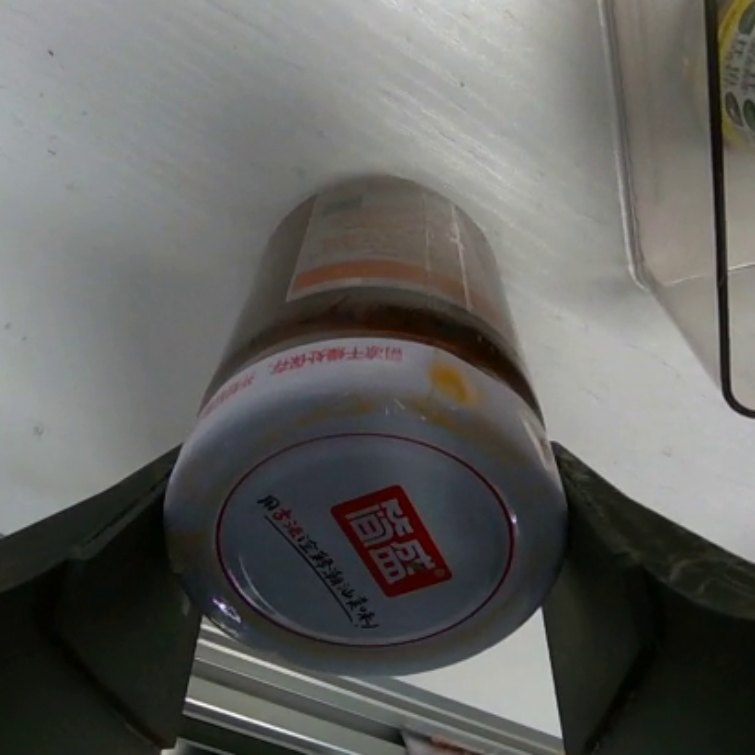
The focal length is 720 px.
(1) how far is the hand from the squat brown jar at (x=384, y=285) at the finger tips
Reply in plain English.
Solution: The gap from the gripper tips to the squat brown jar at (x=384, y=285) is around 1.8 in.
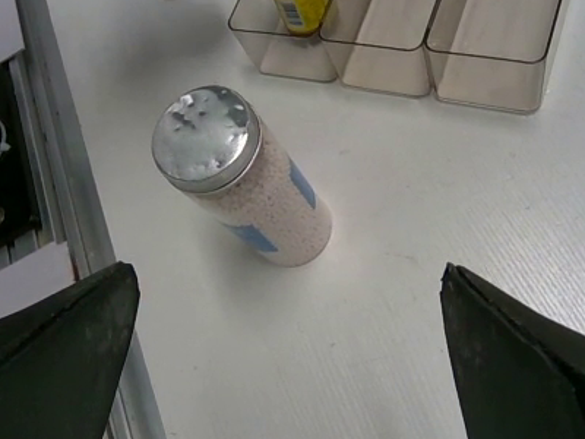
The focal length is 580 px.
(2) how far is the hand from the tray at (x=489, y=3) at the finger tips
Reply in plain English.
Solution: The gap from the gripper tips to the tray at (x=489, y=3) is around 15.0 in.
